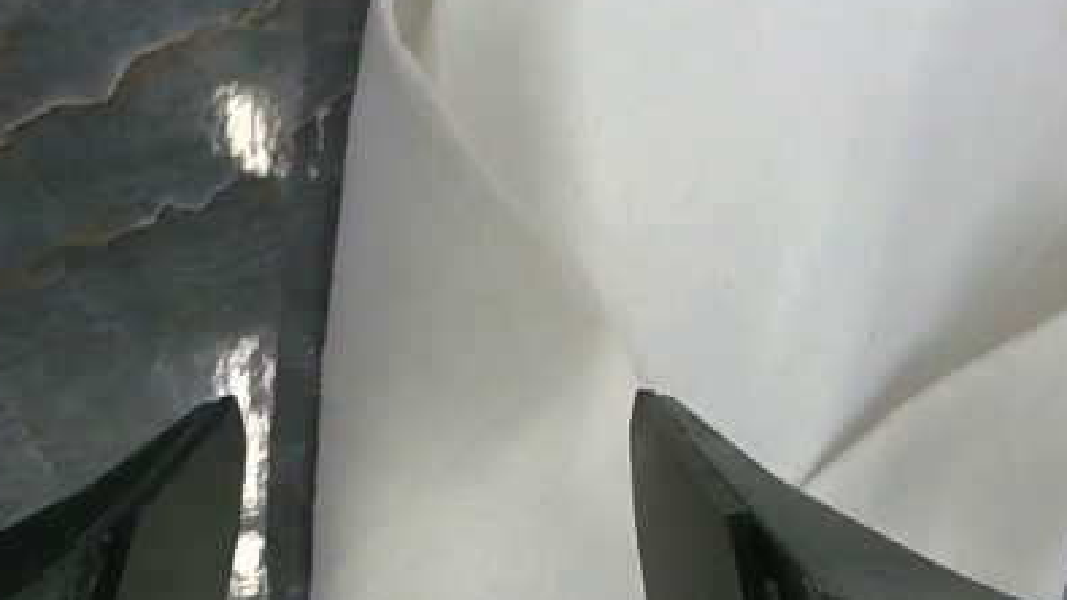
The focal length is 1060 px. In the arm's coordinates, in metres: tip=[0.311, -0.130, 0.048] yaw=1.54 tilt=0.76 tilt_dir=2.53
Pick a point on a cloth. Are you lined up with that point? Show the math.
Cloth: pixel (795, 101)
Where the gripper would land if it went straight down: (341, 355)
Offset right in the image ≈ 0.102 m
Offset up in the image ≈ 0.037 m
Image right, in the arm's axes = (cos(yaw), sin(yaw)) = (cos(1.54), sin(1.54)) = (0.031, 1.000)
Image up, in the arm's axes = (-sin(yaw), cos(yaw)) = (-1.000, 0.031)
Move = offset right · image right + offset up · image up = 0.102 · (0.031, 1.000) + 0.037 · (-1.000, 0.031) = (-0.034, 0.103) m
New position = tip + move = (0.311, -0.130) + (-0.034, 0.103) = (0.277, -0.027) m
Distance to move = √((-0.034)² + 0.103²) = 0.108 m
Lined up (within 0.02 m)? 0.108 ≥ 0.02, so no
